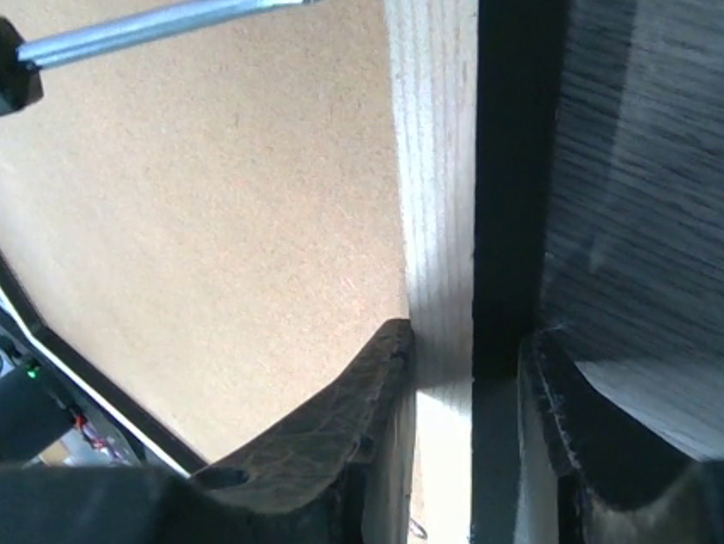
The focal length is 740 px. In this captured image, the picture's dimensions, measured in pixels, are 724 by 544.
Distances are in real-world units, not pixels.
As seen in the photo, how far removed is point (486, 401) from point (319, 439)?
56 millimetres

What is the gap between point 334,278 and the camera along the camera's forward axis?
6.61 inches

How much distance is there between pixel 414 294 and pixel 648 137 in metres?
0.048

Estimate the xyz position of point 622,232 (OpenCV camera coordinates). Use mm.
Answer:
(41, -6, 110)

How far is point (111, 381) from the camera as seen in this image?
0.432m

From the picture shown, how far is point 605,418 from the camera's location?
3.62 inches

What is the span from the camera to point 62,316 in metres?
0.411

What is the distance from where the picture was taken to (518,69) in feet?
0.306

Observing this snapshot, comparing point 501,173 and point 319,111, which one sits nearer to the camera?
point 501,173

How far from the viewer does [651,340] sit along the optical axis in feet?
0.393

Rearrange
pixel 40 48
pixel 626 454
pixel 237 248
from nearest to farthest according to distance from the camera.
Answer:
pixel 626 454 → pixel 40 48 → pixel 237 248

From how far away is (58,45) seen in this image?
101 millimetres

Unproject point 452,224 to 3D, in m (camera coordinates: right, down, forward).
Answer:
(0.014, -0.007, 0.109)

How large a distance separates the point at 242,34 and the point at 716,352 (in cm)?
9.8

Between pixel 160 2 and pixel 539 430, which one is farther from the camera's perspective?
pixel 160 2

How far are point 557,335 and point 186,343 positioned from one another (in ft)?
0.573

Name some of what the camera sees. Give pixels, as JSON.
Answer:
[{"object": "screwdriver shaft", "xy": [179, 16]}]

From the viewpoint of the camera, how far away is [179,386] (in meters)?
0.327
